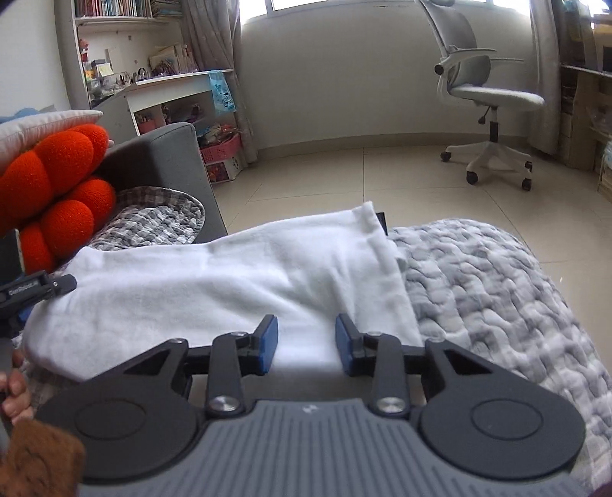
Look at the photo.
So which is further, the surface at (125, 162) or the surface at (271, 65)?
the surface at (271, 65)
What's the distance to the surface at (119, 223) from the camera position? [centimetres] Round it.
45 centimeters
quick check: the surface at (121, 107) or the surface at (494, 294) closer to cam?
the surface at (494, 294)
